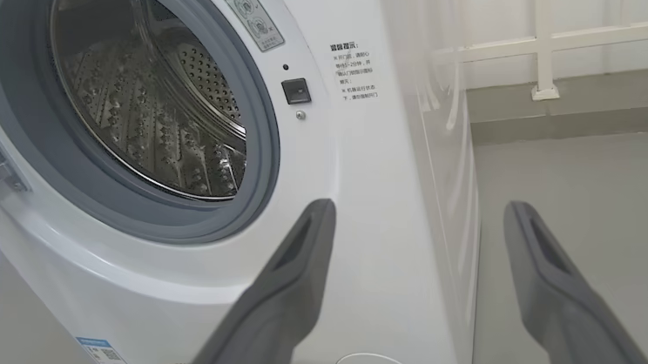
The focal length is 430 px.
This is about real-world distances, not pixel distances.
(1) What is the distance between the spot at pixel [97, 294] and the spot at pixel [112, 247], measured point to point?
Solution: 0.082 m
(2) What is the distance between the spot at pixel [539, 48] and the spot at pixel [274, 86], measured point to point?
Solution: 0.848 m
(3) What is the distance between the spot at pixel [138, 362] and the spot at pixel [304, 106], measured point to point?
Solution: 0.518 m
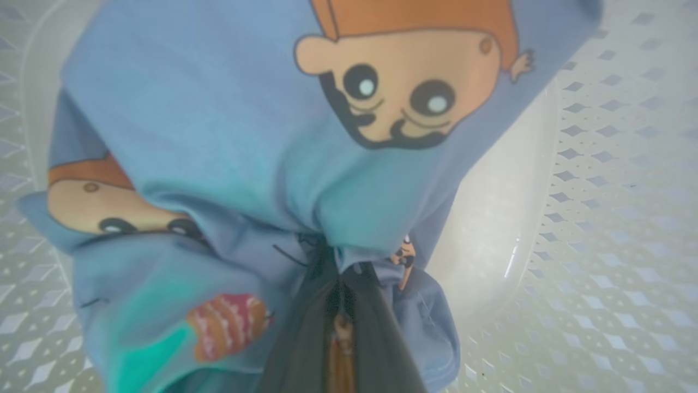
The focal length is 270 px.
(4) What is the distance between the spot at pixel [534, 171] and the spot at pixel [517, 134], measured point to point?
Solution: 0.027 m
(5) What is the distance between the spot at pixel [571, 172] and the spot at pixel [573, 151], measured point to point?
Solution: 0.013 m
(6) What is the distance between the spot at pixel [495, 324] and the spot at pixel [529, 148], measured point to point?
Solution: 0.134 m
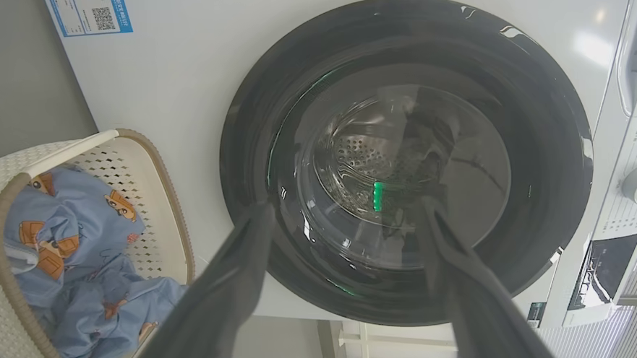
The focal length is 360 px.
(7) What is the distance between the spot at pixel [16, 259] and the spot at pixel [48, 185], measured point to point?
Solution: 0.104 m
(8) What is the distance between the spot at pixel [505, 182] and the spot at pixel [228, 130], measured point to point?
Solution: 0.357 m
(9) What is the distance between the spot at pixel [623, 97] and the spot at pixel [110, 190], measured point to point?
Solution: 0.642 m
